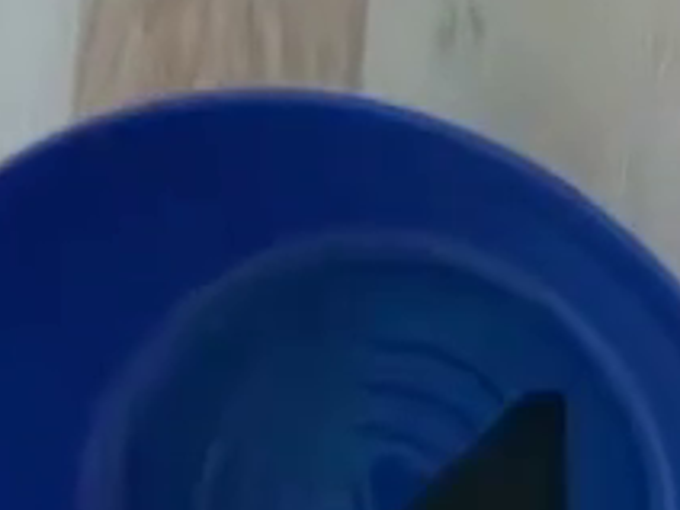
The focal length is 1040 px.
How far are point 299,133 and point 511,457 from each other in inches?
2.84

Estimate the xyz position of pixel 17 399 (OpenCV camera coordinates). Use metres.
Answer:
(-0.045, 0.021, 0.166)

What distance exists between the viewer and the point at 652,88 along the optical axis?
0.475ft

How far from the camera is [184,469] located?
16.8cm

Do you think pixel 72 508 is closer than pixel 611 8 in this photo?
No

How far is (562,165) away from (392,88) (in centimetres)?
2.8

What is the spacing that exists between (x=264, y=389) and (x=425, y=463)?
0.027 metres

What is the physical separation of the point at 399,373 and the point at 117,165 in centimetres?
4.9

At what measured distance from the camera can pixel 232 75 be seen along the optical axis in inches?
6.52

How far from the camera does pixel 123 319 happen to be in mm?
165

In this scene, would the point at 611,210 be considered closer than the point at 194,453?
Yes

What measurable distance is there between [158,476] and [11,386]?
0.081ft

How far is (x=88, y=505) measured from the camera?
16.9cm

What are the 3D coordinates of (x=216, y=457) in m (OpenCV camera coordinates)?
(-0.018, 0.031, 0.167)

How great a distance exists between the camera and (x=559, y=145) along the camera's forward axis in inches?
5.87

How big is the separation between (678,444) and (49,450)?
93 millimetres

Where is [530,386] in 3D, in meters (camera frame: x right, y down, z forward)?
(0.028, 0.019, 0.151)

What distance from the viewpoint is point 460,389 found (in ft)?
0.509

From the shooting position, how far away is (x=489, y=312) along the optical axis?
0.153 meters

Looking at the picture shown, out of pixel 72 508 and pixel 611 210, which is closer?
pixel 611 210

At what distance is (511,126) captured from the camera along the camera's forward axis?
152mm
